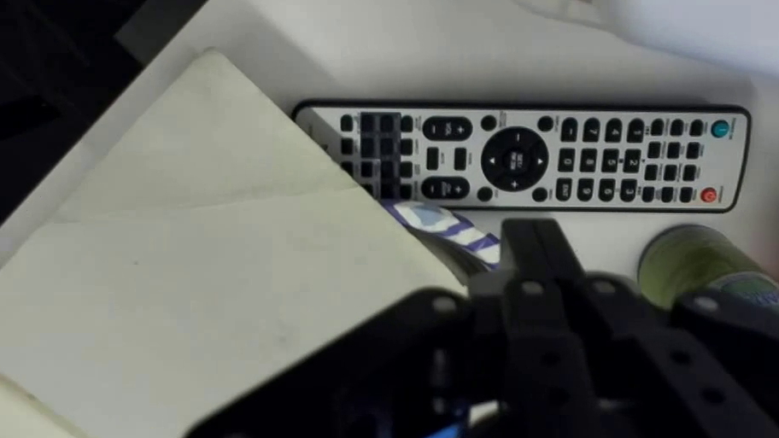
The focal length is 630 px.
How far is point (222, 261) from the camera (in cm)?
26.9
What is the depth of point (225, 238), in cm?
26.6
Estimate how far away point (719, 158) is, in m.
0.286
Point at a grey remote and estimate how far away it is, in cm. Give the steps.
Position in the image: (551, 158)
Opposite edges: (330, 154), (745, 159)
Apparent size = √((745 - 330)² + (159 - 154)²) = 415 px
True size ≈ 18.8 cm
Depth = focal length · true size / apparent size = 630 · 18.8 / 415 = 28.5 cm
